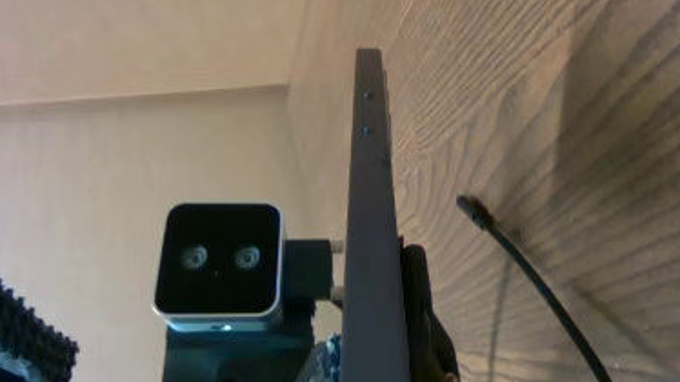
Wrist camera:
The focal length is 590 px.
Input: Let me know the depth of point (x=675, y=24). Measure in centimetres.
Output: 16.3
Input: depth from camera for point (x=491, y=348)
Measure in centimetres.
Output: 33.2
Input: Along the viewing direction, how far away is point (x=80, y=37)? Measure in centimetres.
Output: 67.9
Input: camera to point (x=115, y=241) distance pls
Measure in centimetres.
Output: 87.7
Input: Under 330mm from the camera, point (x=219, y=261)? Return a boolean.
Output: true
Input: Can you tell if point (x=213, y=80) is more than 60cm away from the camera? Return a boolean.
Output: true
